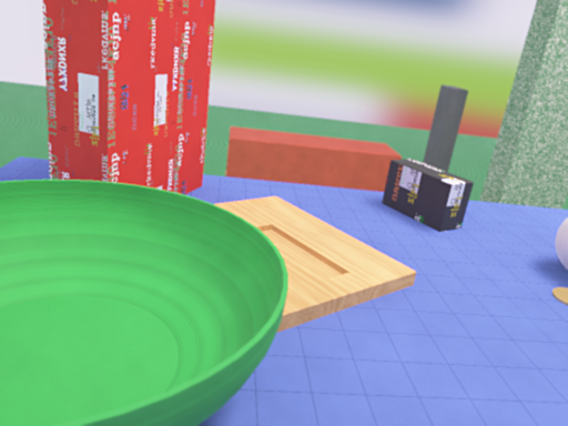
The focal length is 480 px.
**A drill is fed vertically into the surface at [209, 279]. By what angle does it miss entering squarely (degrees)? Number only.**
44

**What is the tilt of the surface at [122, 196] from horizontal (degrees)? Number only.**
84

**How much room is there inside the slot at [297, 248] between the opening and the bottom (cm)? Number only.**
0.4

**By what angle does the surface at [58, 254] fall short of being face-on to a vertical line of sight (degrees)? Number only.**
37

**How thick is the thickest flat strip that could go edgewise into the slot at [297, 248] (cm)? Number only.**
1.7

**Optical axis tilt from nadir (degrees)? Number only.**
70

